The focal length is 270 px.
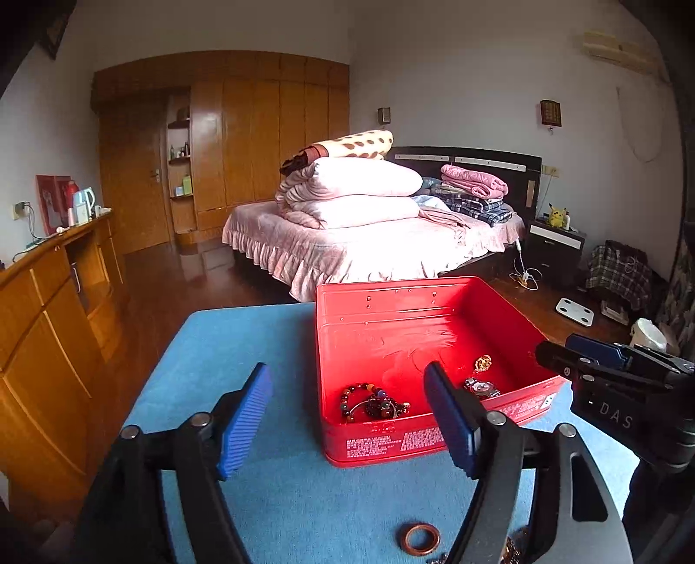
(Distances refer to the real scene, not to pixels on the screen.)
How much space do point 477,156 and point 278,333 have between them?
2.684m

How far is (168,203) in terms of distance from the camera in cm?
280.8

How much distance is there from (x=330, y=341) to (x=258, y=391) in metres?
0.262

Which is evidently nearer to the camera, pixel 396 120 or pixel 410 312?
pixel 410 312

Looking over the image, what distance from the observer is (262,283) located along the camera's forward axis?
1.880m

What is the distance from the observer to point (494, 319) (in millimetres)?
338

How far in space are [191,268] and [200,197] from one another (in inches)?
44.47

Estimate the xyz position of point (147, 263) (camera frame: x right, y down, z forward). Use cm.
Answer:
(-222.0, -35.3, 233.5)

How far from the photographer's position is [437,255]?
121.4 cm

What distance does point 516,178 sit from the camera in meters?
1.920

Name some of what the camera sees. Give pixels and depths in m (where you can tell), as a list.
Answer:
- smooth reddish-brown ring (419, 538)
- soft blue cloth-covered table (243, 347): 0.345 m
- red tin box (435, 330): 0.377 m

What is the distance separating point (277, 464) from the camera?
196mm

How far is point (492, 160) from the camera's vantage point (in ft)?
6.722

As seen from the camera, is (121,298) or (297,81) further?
(297,81)

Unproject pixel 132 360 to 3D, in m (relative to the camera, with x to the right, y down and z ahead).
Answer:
(-1.095, 0.331, 1.002)

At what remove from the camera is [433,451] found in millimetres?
201

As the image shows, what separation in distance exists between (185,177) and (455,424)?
357.1 centimetres

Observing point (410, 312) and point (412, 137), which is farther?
point (412, 137)
